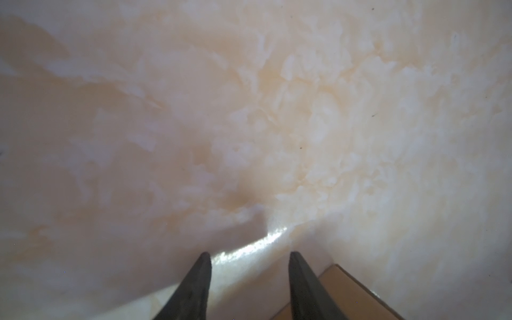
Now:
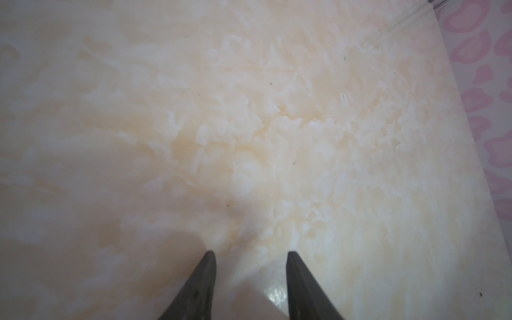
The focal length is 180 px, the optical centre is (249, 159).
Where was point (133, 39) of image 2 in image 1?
out of view
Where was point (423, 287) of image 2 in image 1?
[459, 261]
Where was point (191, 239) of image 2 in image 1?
[266, 172]
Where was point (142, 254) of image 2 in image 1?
[226, 176]
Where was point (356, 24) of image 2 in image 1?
out of view
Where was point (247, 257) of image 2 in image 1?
[310, 198]
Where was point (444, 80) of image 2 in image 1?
out of view
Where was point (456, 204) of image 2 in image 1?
out of view
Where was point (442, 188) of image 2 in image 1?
out of view
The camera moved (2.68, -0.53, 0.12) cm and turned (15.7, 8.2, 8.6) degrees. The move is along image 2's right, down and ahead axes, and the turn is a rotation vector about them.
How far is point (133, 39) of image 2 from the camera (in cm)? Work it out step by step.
In image 1: out of view, so can't triangulate
Depth by eye ≈ 9.2 cm
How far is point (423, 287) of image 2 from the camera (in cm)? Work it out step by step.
In image 1: (459, 261)
Lens distortion: small, but non-square pixels can throw off triangulation
Depth by eye ≈ 18.6 cm
